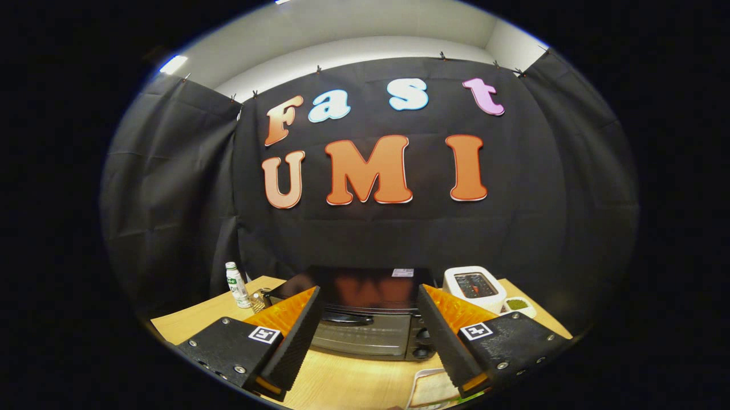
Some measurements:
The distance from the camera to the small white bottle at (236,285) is 0.404 meters.
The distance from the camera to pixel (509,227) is 0.599 meters.
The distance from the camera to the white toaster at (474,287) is 0.312 meters.
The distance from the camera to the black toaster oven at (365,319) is 0.222 meters.
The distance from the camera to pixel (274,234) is 0.810 meters.
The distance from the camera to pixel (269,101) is 0.823 meters.
